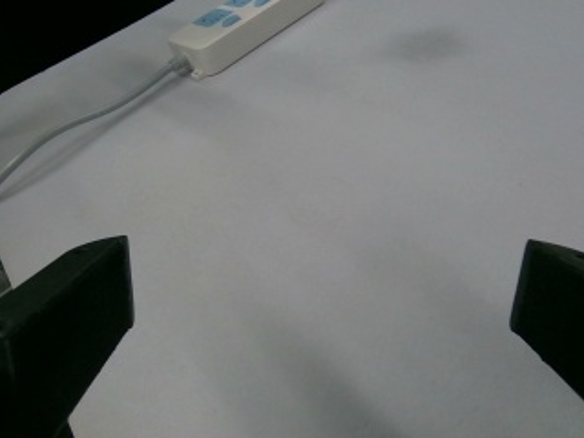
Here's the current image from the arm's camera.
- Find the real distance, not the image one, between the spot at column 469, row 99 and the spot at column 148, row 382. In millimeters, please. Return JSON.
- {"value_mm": 248}
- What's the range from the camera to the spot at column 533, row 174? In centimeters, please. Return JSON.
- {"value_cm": 21}
